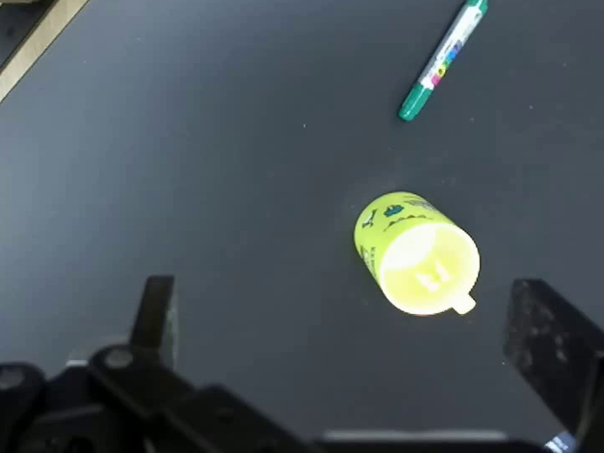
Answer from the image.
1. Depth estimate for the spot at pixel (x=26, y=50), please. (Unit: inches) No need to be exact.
I'd estimate 49 inches.
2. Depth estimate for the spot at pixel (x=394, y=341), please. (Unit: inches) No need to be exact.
I'd estimate 27 inches.
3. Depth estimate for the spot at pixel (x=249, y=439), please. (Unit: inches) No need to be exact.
I'd estimate 3 inches.
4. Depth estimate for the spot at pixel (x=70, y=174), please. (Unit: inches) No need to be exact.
I'd estimate 22 inches.
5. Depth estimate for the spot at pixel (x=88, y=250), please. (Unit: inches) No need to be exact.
I'd estimate 23 inches.
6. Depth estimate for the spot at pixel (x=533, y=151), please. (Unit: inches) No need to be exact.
I'd estimate 25 inches.
